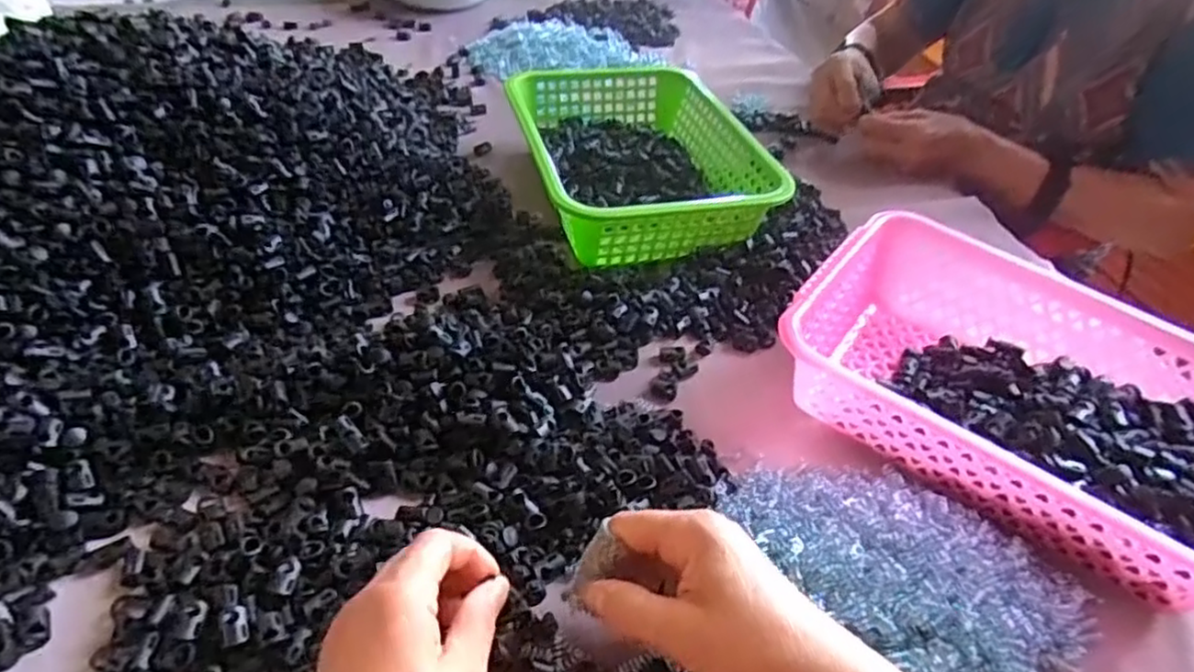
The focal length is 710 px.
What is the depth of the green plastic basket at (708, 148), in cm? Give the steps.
Edge pixels: (538, 173), (790, 173)
Physical span ~ 26.1 cm
Span in pixels = 790 - 538 = 252 px
Distance from the camera = focal length * physical span / span in pixels = 710 * 26.1 / 252 = 73.5 cm
